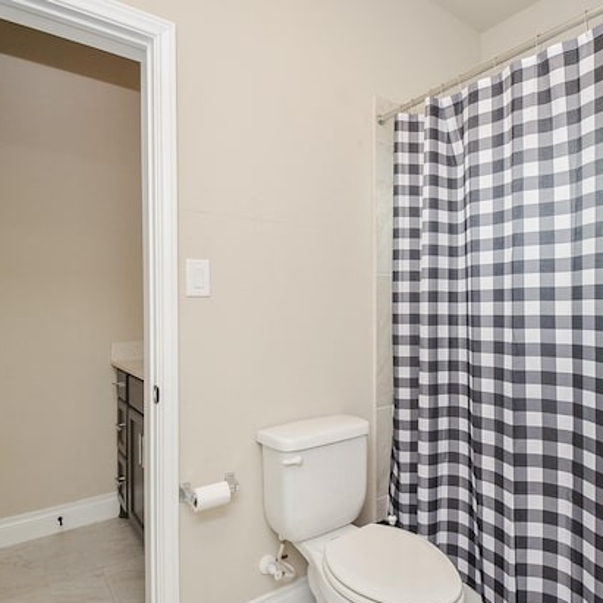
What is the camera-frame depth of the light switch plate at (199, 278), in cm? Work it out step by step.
Edges: (198, 258), (197, 297)
True size across the view ≈ 12.3 cm
Apparent size = √((198 - 197)² + (297 - 258)²) = 39 px
Focal length ≈ 430 px
Depth = focal length · true size / apparent size = 430 · 12.3 / 39 = 135.6 cm
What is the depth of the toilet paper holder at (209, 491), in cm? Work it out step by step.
Edges: (180, 499), (238, 487)
True size across the view ≈ 18.6 cm
Apparent size = √((238 - 180)² + (499 - 487)²) = 59 px
Depth = focal length · true size / apparent size = 430 · 18.6 / 59 = 135.6 cm
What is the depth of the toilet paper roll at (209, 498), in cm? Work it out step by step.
Edges: (190, 505), (232, 493)
True size across the view ≈ 13.3 cm
Apparent size = √((232 - 190)² + (505 - 493)²) = 44 px
Depth = focal length · true size / apparent size = 430 · 13.3 / 44 = 130.0 cm
